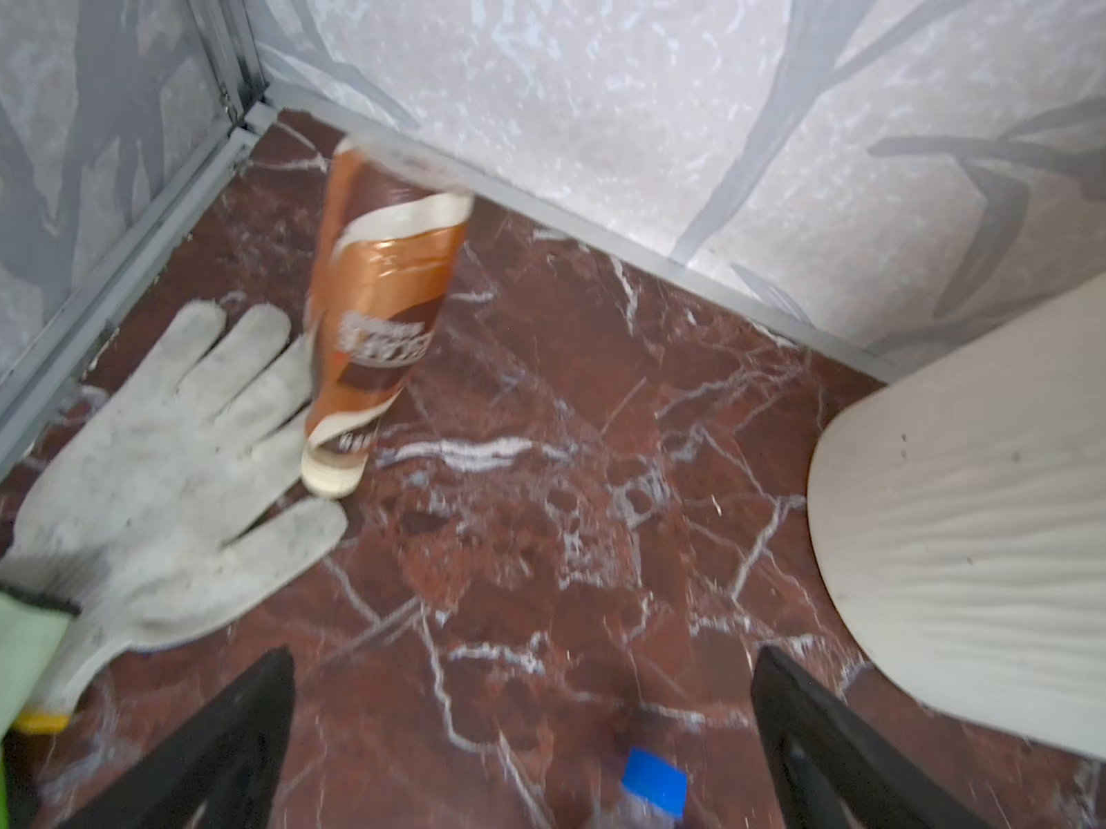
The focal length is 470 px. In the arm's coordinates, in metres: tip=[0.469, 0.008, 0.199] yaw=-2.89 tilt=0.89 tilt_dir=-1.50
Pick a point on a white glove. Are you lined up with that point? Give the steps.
White glove: at (169, 488)
Going straight down, the gripper lands at: (443, 646)
Gap right in the picture ≈ -0.150 m
Gap up in the picture ≈ 0.075 m
Picture right, in the arm's axes = (cos(yaw), sin(yaw)) = (cos(-2.89), sin(-2.89)) = (-0.969, -0.249)
Picture up, in the arm's axes = (-sin(yaw), cos(yaw)) = (0.249, -0.969)
Move = gap right × picture right + gap up × picture up = -0.150 × (-0.969, -0.249) + 0.075 × (0.249, -0.969) = (0.164, -0.035) m
New position = tip + move = (0.469, 0.008) + (0.164, -0.035) = (0.633, -0.027) m
Length of the move = √(0.164² + (-0.035)²) = 0.168 m
Lined up (within 0.02 m)? 0.168 ≥ 0.02, so no
